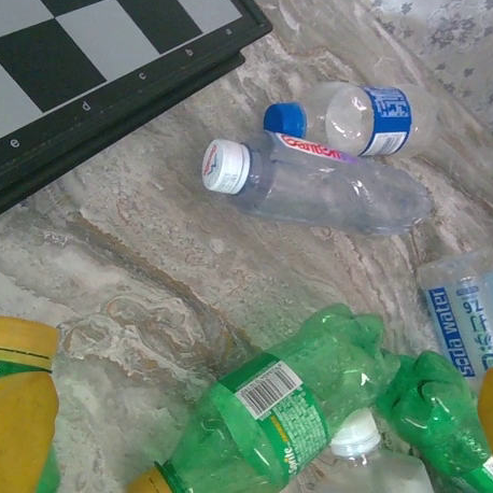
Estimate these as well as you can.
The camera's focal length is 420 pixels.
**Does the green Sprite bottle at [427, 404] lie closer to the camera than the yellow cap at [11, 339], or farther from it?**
Farther.

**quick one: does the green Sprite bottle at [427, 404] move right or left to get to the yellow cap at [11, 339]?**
Left.

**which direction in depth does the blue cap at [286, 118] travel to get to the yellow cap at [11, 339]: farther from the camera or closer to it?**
Closer.

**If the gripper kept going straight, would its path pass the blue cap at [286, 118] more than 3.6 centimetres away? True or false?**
False.

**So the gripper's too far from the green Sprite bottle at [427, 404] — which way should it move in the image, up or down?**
Down.

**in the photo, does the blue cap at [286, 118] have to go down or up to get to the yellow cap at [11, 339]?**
Down.

